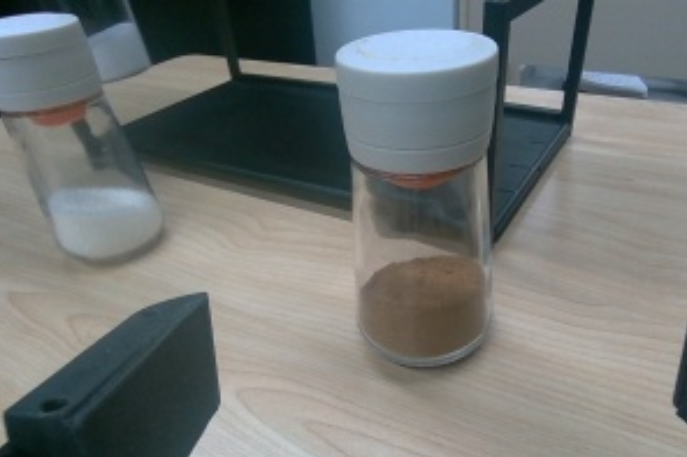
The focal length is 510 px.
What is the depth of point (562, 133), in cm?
37.4
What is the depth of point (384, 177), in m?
0.162
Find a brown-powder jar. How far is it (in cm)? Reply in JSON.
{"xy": [421, 198], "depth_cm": 16.5}
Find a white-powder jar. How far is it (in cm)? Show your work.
Position in the image: (73, 140)
Opposite edges: (21, 155), (112, 110)
Size in the image = sqrt((112 - 21)^2 + (155 - 110)^2) = 102 px
True size: about 4.9 cm
Depth = focal length * true size / size in the image = 510 * 4.9 / 102 = 24.5 cm
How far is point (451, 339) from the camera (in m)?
0.201
